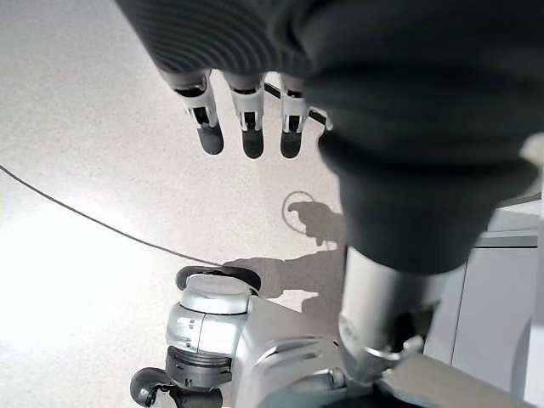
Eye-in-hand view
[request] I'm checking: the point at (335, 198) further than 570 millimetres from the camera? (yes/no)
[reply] Yes.
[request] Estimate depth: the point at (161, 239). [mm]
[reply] About 592 millimetres.
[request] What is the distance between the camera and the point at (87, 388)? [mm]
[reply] About 502 millimetres.
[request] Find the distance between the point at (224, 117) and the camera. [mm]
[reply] About 724 millimetres.
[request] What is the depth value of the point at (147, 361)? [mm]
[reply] About 543 millimetres.
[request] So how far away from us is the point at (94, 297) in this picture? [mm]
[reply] About 534 millimetres.
